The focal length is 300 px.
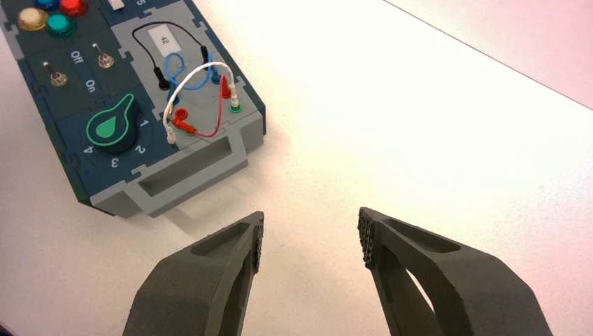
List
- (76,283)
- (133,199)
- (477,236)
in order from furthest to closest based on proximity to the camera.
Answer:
(477,236), (76,283), (133,199)

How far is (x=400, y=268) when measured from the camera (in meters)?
0.117

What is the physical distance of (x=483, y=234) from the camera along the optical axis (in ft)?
1.324

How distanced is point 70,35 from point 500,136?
61.9cm

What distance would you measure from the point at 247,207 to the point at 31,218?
268 mm

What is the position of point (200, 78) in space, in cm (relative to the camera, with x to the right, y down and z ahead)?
(-11.5, -10.7, 35.8)

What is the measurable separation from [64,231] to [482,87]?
650 mm

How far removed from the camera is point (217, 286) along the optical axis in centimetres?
7.3

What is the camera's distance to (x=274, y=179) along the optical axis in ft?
1.349

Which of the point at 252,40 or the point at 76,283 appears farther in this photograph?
the point at 252,40

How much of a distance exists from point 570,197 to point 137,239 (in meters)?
0.607

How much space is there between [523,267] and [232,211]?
1.289 ft

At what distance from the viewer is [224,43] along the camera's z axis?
19.18 inches

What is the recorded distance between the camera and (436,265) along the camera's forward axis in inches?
3.21

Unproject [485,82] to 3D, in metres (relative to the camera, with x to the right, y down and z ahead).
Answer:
(0.322, -0.143, 0.500)

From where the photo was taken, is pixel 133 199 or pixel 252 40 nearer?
pixel 133 199

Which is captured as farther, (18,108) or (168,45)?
(18,108)

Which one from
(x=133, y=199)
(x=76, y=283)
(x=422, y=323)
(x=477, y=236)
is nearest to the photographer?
(x=422, y=323)

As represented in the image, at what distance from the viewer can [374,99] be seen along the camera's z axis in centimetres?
47.0

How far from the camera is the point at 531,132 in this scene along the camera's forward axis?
469 mm

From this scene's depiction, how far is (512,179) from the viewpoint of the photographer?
437 mm

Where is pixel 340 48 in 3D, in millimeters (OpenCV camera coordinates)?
(76, -199, 502)

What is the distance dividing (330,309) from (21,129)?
0.480 meters
